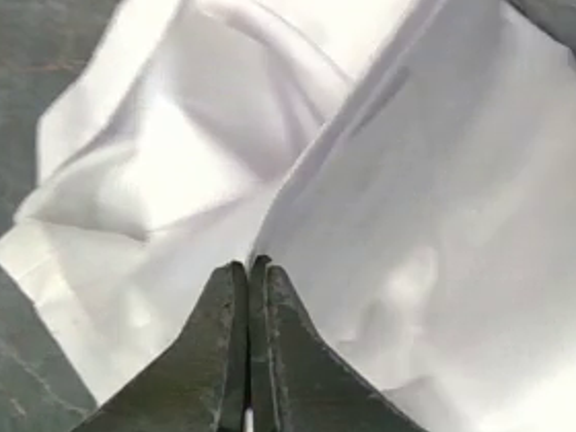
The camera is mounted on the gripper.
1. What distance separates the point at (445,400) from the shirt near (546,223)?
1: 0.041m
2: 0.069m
2
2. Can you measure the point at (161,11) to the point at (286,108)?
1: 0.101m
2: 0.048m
1
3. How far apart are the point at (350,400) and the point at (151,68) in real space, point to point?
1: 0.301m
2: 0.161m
1
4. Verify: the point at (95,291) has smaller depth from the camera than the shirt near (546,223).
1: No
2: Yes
1
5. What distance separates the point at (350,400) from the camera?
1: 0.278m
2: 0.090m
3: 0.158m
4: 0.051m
2
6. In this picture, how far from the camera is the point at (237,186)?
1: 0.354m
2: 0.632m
1
